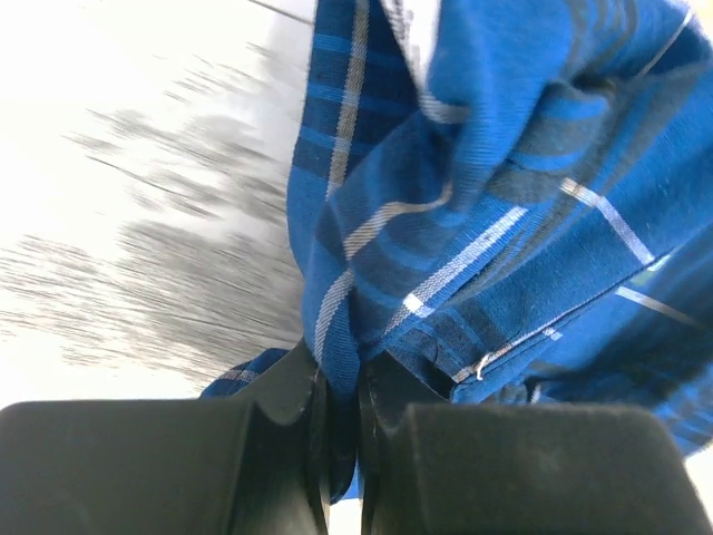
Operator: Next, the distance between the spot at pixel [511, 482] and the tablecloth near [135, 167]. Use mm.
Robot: 148
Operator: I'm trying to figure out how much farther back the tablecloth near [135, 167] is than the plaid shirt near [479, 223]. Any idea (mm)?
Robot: 39
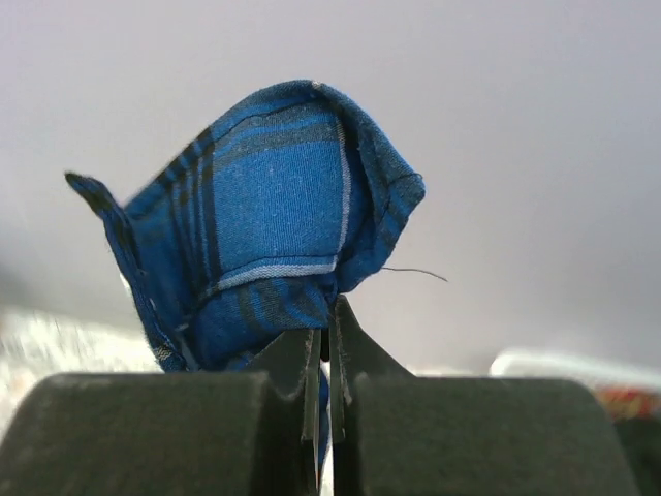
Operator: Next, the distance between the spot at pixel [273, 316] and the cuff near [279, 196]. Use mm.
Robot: 32
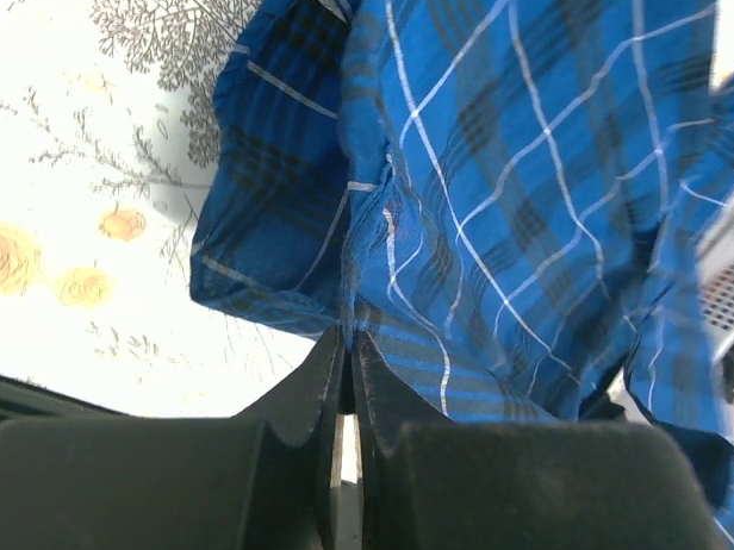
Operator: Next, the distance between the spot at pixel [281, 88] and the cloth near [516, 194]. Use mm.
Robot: 224
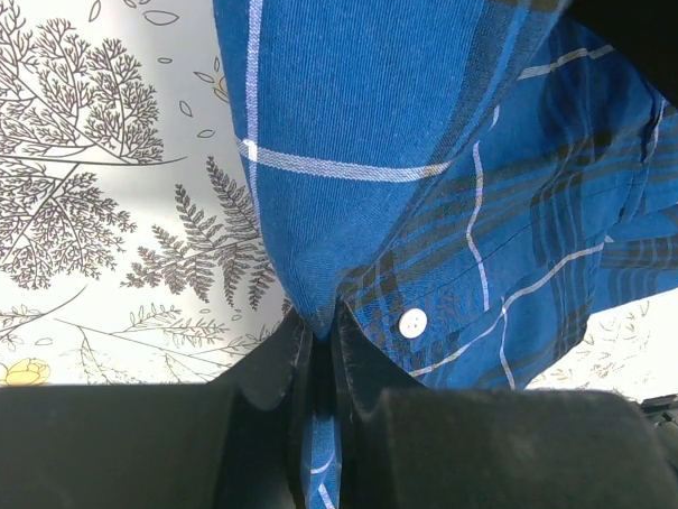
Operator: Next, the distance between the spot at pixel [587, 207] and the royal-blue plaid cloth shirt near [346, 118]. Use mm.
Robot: 194
